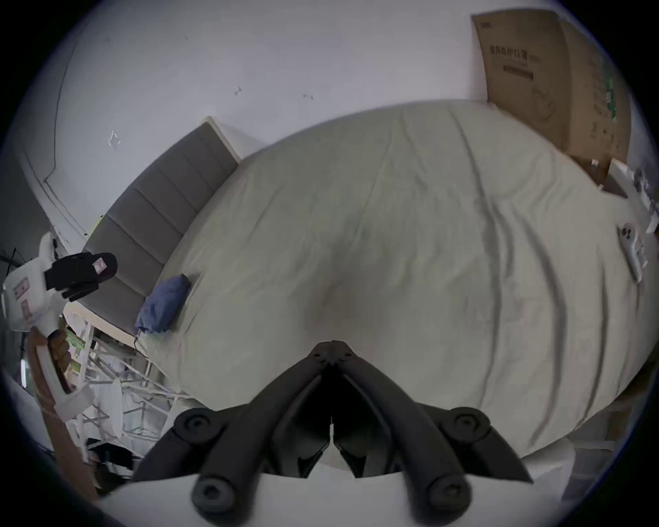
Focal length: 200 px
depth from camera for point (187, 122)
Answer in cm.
Seen from the camera, point (187, 122) lies at a depth of 81.6 centimetres.
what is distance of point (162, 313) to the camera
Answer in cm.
Point (162, 313) is at a depth of 33.7 centimetres.
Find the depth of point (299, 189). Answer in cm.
From the viewpoint of this photo, point (299, 189) is 46.6 centimetres away.
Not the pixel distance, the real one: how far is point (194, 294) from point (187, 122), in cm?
The segment joining point (194, 294) and point (187, 122) has a length of 123.1 centimetres.
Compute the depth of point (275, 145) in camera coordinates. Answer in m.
Seen from the camera, point (275, 145) lies at a depth of 0.903 metres.
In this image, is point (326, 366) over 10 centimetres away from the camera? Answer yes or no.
no
